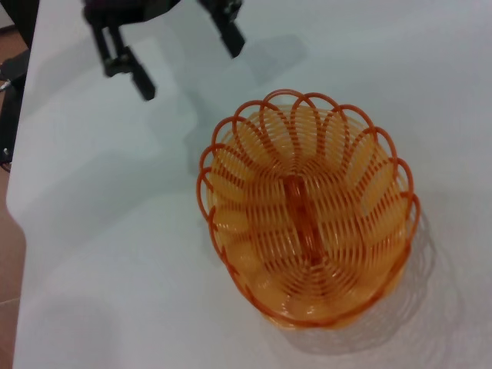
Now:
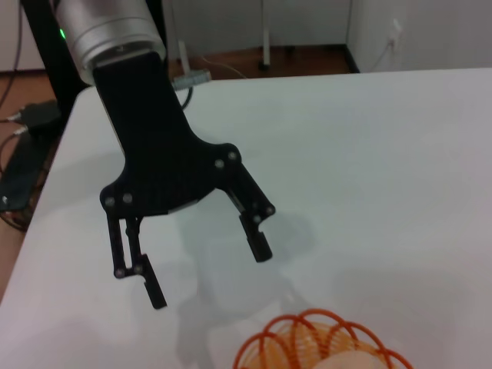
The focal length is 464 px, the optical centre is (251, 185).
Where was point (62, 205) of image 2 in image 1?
[44, 84]
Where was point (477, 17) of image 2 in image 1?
out of view
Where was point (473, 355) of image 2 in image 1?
[431, 119]
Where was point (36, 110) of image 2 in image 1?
[13, 61]
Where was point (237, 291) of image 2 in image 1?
[216, 117]
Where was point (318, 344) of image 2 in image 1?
[284, 123]
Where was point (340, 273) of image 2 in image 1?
[306, 84]
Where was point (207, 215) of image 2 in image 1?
[179, 66]
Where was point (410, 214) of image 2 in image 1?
[367, 26]
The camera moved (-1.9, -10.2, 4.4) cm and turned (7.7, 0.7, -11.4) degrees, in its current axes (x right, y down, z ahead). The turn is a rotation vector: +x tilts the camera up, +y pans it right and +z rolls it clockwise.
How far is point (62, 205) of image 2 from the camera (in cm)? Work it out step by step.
Same point in image 1: (44, 84)
Lens distortion: small
With the camera's turn undone = (44, 84) rotated by (-7.7, -0.7, 11.4) degrees = (60, 109)
Shift in y = 109 - 205 = -96 px
Pixels from centre = 109 - 185 = -76 px
Depth = (focal length × move down - pixels from centre × move ahead) / shift = (464 × (-10.2) - (-76) × 4.4) / (-96) = (-4732.8 - (-334.4)) / (-96) = -4398.4 / (-96) = 45.8 cm
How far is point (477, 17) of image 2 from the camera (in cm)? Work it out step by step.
Same point in image 1: out of view, so can't triangulate
Depth ≈ 91.6 cm
